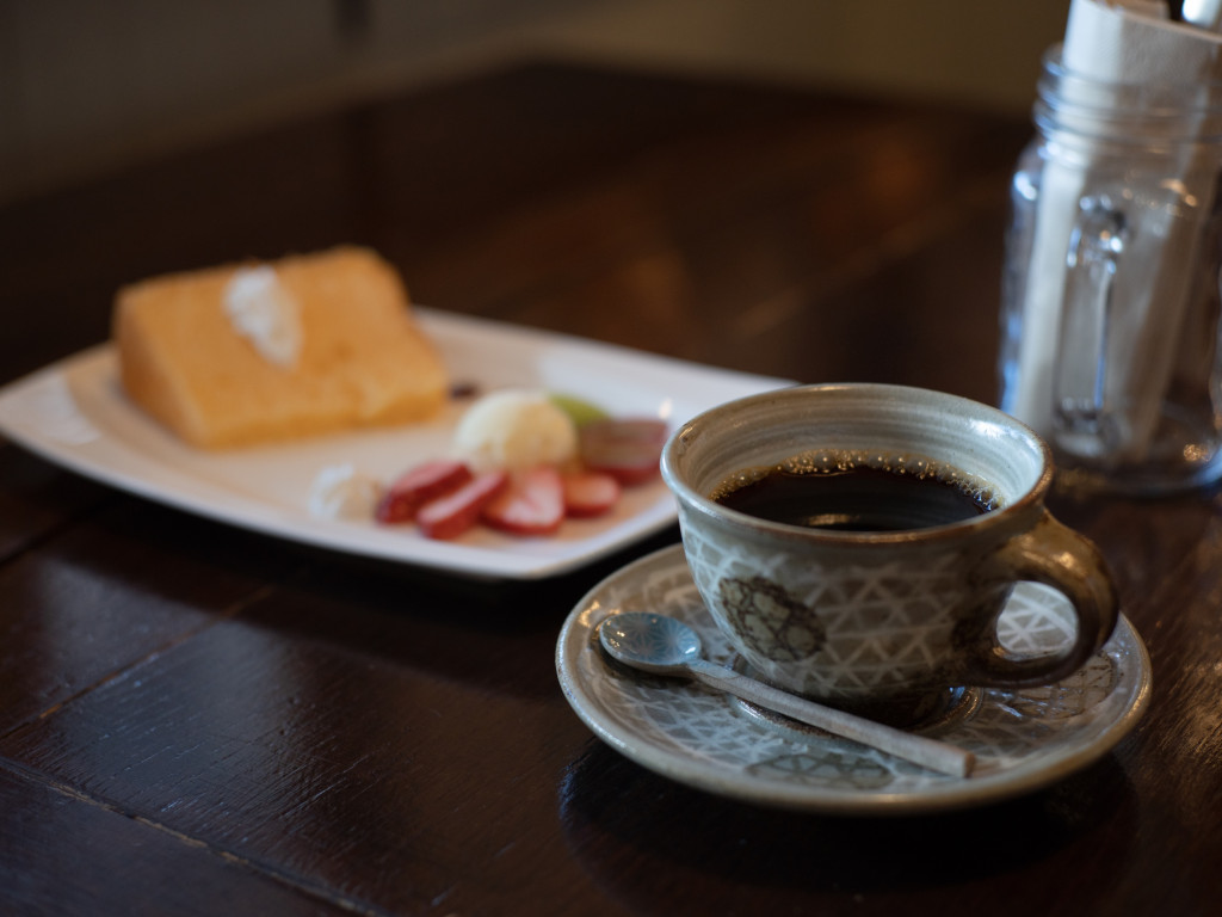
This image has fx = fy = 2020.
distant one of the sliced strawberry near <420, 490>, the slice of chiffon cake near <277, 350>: the slice of chiffon cake
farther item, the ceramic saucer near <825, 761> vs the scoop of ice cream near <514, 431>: the scoop of ice cream
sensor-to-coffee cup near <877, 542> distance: 18 inches
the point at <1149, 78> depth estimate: 23 inches
